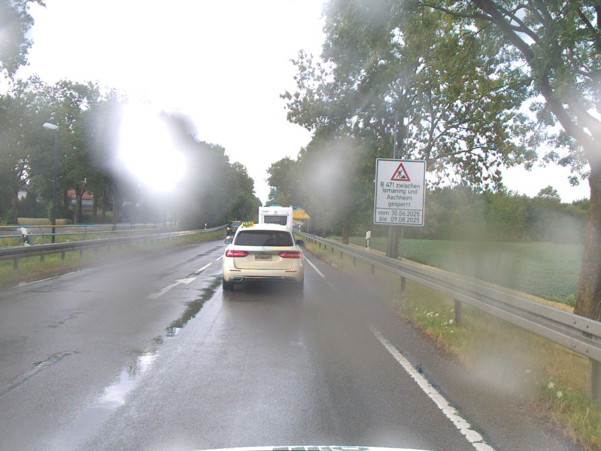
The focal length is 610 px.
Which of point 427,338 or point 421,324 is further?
point 421,324

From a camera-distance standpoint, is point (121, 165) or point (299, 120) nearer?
point (299, 120)

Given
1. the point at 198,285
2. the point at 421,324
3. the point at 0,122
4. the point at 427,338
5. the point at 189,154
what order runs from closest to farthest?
the point at 427,338
the point at 421,324
the point at 198,285
the point at 0,122
the point at 189,154

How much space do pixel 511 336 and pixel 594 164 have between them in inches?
184

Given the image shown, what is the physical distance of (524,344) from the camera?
8.45m

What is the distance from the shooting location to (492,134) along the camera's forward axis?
31199 mm

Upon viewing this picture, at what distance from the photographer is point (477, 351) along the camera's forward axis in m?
7.10

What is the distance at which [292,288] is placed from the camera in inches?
498

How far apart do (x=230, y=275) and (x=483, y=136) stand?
74.2ft

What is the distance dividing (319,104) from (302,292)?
55.6 ft

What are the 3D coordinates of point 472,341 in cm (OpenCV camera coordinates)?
(211, 136, 751)

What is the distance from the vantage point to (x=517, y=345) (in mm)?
8037

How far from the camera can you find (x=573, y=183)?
16786mm

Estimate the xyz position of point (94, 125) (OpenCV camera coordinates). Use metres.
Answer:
(-18.73, -8.68, 54.69)

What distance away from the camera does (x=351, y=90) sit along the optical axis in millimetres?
27998

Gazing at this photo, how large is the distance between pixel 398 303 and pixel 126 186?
46878 millimetres

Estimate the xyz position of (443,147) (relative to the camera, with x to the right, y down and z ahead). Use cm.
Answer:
(638, -334, 2729)

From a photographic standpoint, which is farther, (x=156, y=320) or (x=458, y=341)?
(x=156, y=320)

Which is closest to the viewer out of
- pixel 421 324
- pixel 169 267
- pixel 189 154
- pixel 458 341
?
pixel 458 341

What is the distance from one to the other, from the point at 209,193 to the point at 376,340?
71.4 m

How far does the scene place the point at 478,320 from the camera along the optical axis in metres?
10.3

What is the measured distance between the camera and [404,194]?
24.2 metres

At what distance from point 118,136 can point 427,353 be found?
168 feet
